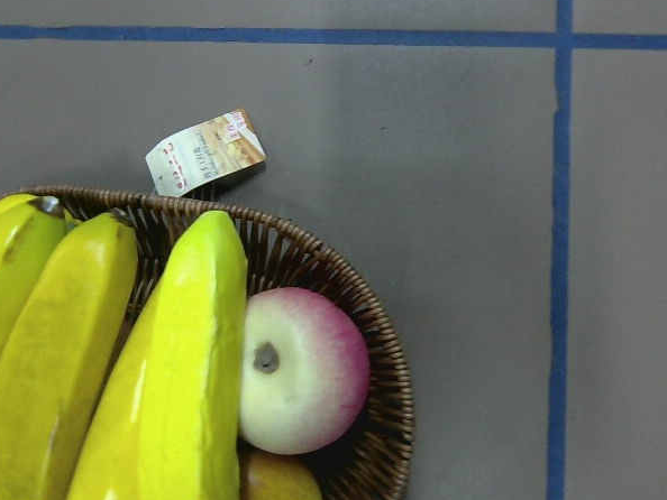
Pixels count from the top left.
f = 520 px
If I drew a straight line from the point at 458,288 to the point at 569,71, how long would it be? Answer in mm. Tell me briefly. ~152mm
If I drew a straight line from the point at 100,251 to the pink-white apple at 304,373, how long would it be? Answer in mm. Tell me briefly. ~109mm
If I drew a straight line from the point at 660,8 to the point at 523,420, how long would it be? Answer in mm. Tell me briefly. ~266mm
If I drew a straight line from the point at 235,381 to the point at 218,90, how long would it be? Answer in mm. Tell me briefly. ~197mm
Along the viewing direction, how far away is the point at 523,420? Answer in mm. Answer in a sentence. I'd say 304mm.
